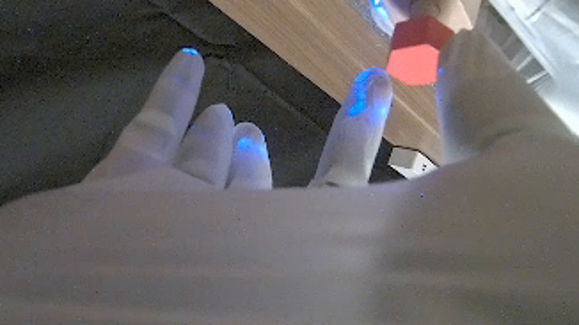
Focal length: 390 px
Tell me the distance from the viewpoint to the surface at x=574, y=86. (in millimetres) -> Looks like 153 millimetres.
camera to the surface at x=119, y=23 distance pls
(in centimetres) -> 55.4 centimetres, roughly.
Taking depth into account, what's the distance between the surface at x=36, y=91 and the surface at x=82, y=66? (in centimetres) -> About 6.5 centimetres.
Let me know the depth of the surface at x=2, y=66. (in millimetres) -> Looks like 482 millimetres.
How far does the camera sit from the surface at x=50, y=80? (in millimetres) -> Depth: 513 millimetres.
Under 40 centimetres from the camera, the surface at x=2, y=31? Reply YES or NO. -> NO.
